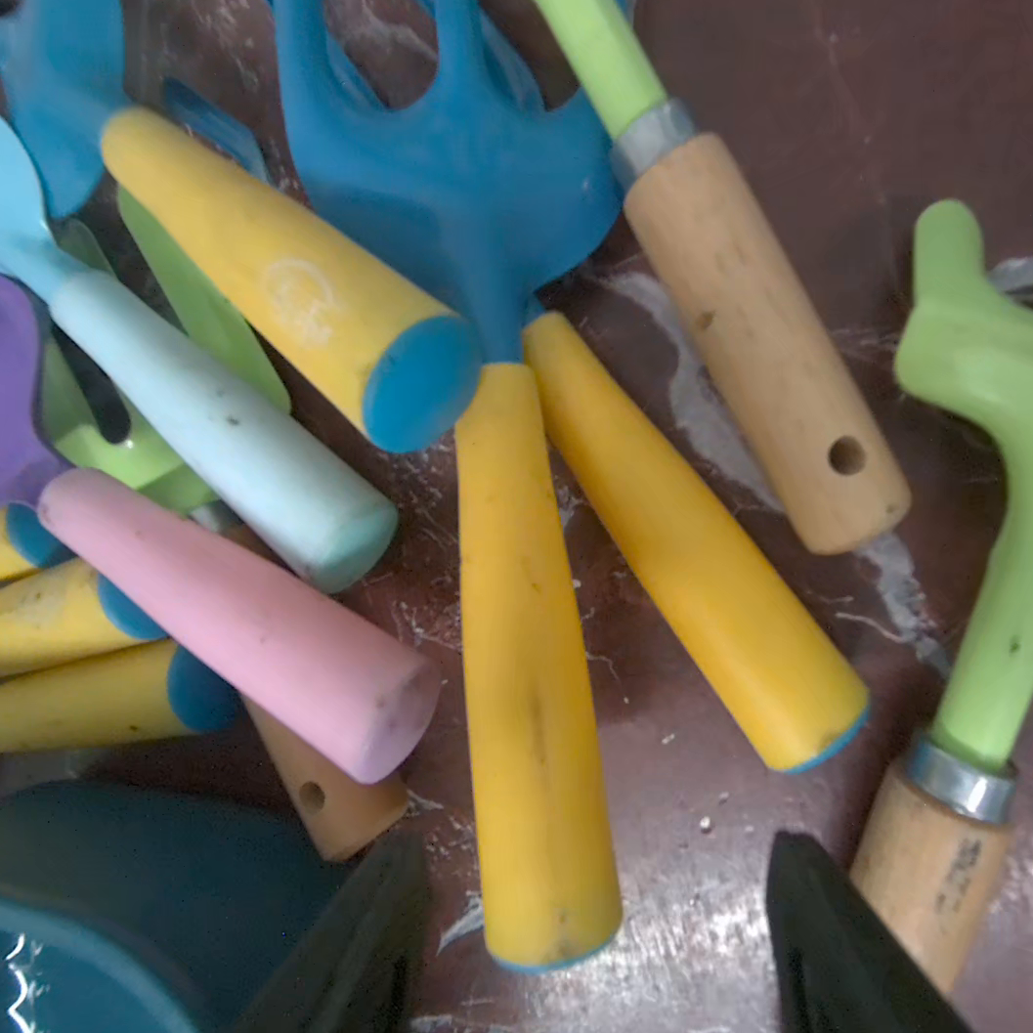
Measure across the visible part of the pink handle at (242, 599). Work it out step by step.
True span ≈ 2.4 cm
Opposite edges: (199, 658), (270, 563)
Span in pixels = √((270 - 199)² + (658 - 563)²) = 119 px
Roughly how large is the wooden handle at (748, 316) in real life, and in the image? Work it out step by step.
True span ≈ 7.9 cm
Opposite edges: (663, 159), (869, 538)
Span in pixels = √((869 - 663)² + (538 - 159)²) = 431 px
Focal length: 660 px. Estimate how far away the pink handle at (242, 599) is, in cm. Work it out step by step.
Depth = focal length · true span / span in pixels = 660 · 2.4 / 119 = 13.3 cm
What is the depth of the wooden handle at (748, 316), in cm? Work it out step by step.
Depth = focal length · true span / span in pixels = 660 · 7.9 / 431 = 12.1 cm
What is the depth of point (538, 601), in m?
0.122
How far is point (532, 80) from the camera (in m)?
0.152
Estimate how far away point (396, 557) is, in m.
0.177
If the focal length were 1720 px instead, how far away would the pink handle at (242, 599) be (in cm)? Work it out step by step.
Depth = focal length · true span / span in pixels = 1720 · 2.4 / 119 = 34.7 cm
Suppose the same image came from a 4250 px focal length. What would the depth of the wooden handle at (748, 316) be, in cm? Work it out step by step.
Depth = focal length · true span / span in pixels = 4250 · 7.9 / 431 = 77.9 cm
